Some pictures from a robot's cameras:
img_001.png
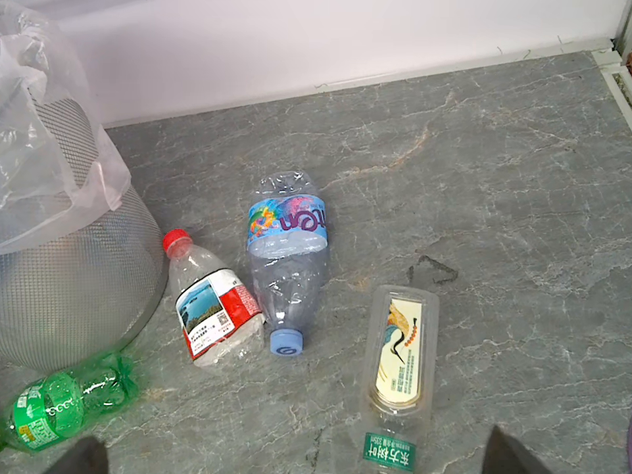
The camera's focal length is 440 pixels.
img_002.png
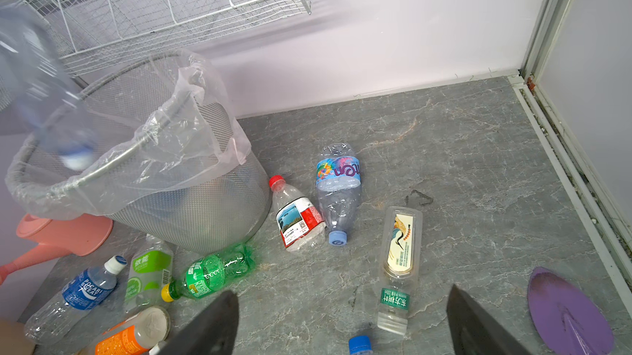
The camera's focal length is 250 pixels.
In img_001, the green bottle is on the left.
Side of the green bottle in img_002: left.
